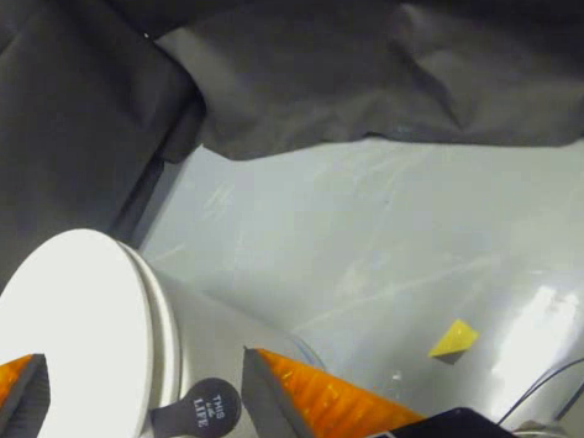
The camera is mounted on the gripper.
Of the grey floor at pixel (x=395, y=243) and the small yellow marker at pixel (x=452, y=339), the camera is farther from the grey floor.
Of the spot at pixel (x=172, y=242) and the spot at pixel (x=464, y=206), the camera is farther from the spot at pixel (x=172, y=242).
Of the spot at pixel (x=185, y=136) and the spot at pixel (x=374, y=242), the camera is farther from the spot at pixel (x=185, y=136).
Of the spot at pixel (x=199, y=25) and the spot at pixel (x=319, y=337), the camera is farther from the spot at pixel (x=199, y=25).
The picture puts the spot at pixel (x=320, y=256) at a depth of 0.57 metres.
